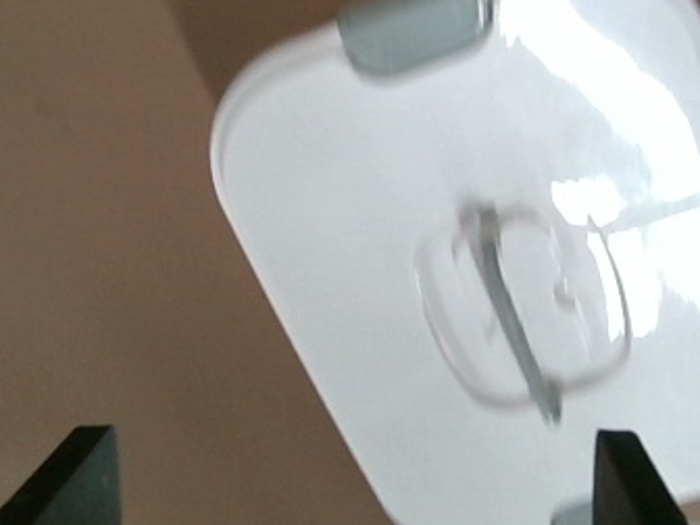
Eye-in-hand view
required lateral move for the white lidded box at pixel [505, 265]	right
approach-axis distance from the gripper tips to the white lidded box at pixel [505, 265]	24cm
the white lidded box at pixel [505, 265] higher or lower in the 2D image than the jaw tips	higher
